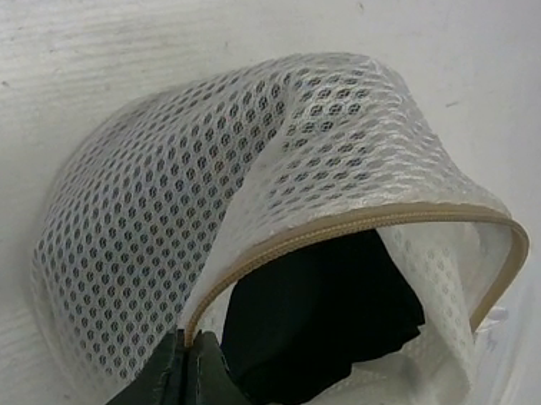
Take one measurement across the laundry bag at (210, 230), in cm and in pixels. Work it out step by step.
Physical span ≈ 17.8 cm
Endpoints: (49, 198), (502, 290)
Span in pixels = √((502 - 49)² + (290 - 198)²) = 462 px
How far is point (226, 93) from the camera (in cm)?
18.6
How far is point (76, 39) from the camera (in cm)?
21.2
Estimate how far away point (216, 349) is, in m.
0.13
